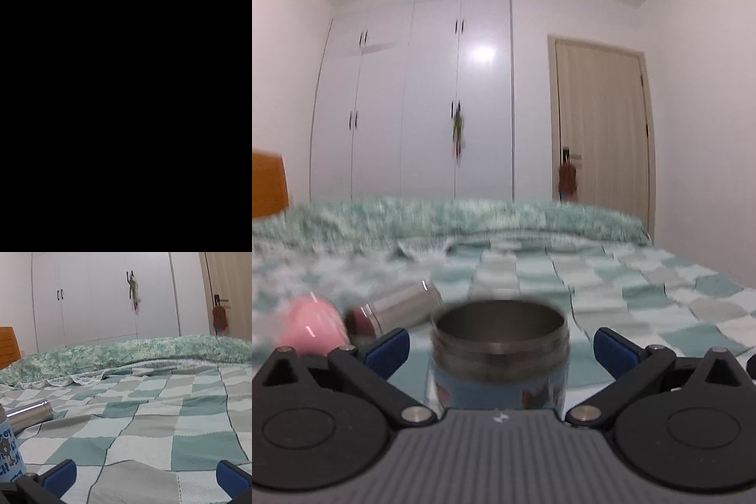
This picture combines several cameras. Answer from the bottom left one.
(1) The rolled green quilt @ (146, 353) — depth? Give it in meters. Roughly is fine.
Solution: 1.0 meters
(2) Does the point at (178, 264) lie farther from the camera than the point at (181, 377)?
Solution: Yes
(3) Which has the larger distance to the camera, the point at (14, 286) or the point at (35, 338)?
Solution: The point at (35, 338)
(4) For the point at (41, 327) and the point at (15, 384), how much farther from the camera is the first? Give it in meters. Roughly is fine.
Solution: 1.3 meters
